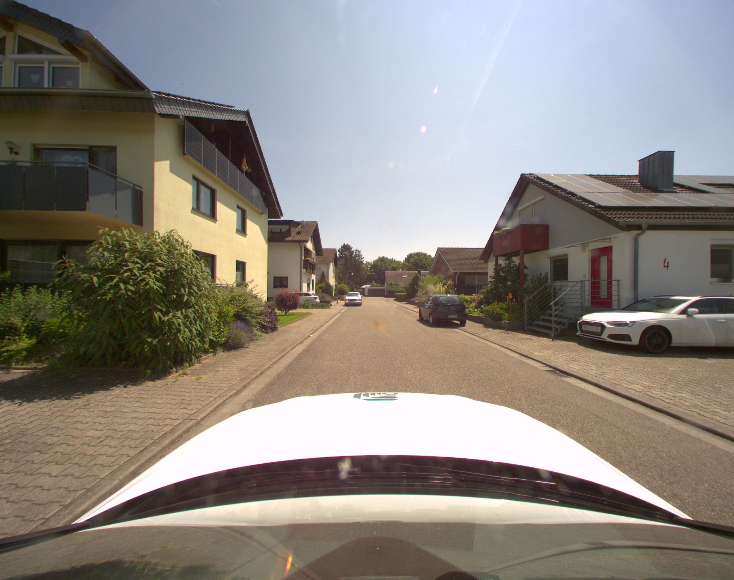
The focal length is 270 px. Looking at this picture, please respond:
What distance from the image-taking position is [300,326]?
448 inches

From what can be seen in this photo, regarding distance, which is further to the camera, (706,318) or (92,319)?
(706,318)

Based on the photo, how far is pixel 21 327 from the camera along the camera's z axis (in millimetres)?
5307

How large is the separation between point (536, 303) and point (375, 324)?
6.94 m

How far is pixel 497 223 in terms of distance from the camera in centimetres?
1657

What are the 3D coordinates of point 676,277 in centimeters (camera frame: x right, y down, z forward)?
(995, -36, 897)

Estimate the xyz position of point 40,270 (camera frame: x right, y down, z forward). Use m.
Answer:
(-10.26, -0.56, 8.49)

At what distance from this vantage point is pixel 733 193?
10.8 meters

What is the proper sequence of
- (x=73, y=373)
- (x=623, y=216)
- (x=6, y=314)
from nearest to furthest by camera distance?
(x=73, y=373) → (x=6, y=314) → (x=623, y=216)

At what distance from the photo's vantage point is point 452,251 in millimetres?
30509

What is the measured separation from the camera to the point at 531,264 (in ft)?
45.8

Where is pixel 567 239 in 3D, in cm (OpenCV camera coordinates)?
(815, -200, 1144)

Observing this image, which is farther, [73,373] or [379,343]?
[379,343]

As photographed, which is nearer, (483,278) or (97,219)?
(97,219)

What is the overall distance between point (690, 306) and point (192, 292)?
1323 cm

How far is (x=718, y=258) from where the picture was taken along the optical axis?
357 inches

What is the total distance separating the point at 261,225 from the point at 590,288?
16934 millimetres

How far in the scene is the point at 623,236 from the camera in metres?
9.00

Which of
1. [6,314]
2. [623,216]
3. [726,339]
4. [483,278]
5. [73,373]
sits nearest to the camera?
[73,373]

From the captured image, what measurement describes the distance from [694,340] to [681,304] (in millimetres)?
885

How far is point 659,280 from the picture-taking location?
29.3ft

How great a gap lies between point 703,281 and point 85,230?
19.4 meters

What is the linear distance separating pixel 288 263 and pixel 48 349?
911 inches
